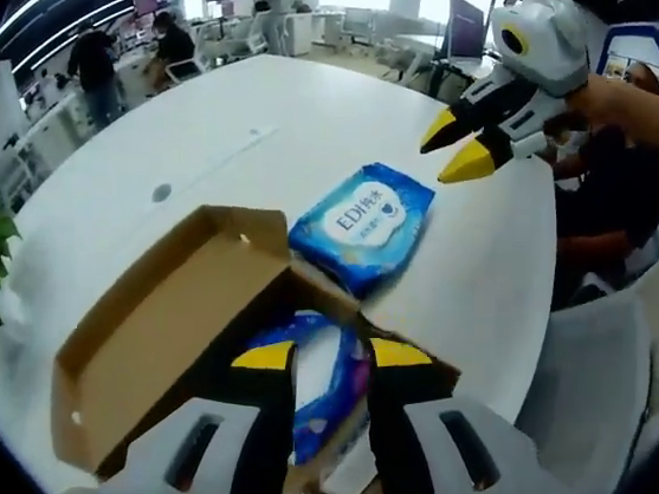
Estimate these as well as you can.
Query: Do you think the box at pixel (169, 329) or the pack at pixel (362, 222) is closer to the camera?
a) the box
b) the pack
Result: a
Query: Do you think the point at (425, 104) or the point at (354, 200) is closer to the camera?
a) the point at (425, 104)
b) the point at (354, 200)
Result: b
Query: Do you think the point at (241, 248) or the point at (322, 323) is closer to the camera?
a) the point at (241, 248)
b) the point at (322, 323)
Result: b
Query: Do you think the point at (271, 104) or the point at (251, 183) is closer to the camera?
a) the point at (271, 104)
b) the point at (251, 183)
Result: b
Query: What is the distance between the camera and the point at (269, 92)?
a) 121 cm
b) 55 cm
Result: b
